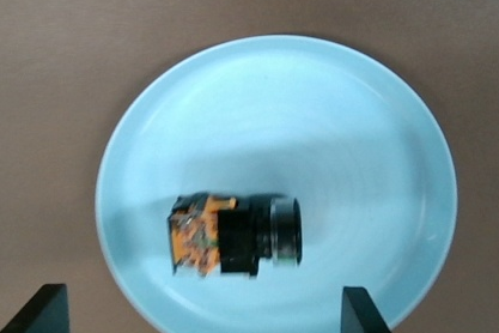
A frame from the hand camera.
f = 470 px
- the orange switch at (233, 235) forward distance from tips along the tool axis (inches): 2.6
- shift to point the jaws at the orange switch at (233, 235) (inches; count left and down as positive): [-0.4, -0.3]
